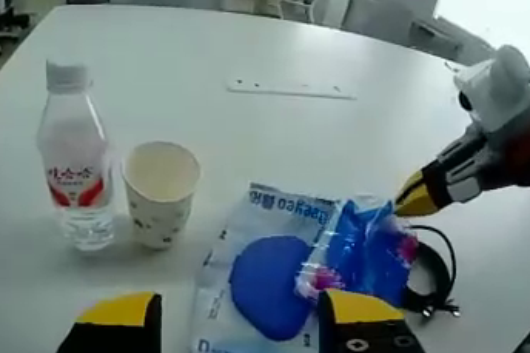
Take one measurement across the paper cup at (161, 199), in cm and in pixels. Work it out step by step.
Physical size ≈ 9.4 cm
Edge pixels: (161, 142), (161, 247)
Size in the image = 247 - 142 = 105 px
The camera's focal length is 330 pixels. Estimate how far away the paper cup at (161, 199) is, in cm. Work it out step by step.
Depth = focal length · physical size / size in the image = 330 · 9.4 / 105 = 29.5 cm
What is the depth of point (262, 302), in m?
0.252
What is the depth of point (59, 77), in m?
0.173
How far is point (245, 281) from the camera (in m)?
0.266
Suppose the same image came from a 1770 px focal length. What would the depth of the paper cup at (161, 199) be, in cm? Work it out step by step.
Depth = focal length · physical size / size in the image = 1770 · 9.4 / 105 = 158.5 cm
